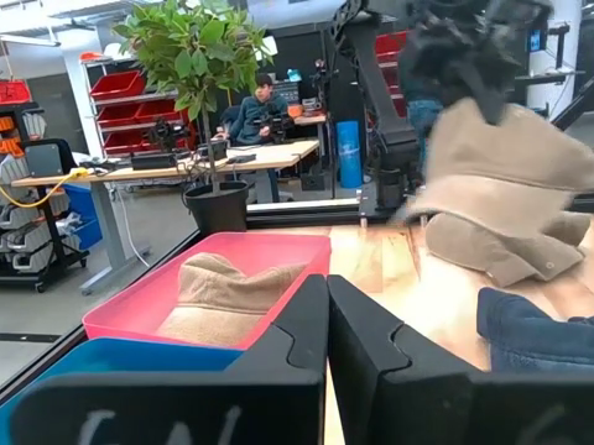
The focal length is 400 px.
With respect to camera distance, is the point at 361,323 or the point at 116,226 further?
the point at 116,226

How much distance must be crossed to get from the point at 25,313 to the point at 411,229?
2645mm

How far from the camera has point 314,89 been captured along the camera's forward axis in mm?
4562

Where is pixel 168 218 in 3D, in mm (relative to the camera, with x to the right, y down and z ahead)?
(-1227, -41, 3808)

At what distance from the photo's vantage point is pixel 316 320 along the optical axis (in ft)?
0.252

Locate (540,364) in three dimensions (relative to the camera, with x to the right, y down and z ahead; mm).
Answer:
(184, 107, 302)

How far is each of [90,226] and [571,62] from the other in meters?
4.392

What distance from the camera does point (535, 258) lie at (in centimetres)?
50.2

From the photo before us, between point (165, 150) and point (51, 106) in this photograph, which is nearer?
point (165, 150)

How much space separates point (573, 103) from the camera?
0.650 metres

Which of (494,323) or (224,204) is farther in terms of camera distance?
(224,204)

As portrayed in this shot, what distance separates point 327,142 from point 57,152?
211.2 centimetres

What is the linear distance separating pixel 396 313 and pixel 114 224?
2800 mm

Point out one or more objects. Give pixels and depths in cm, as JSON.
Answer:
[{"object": "table", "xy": [267, 156], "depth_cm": 218.3}]

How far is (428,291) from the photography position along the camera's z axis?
504mm

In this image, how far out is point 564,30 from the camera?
11.481 ft

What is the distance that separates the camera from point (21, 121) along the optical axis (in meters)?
2.580

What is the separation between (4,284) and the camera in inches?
114.80
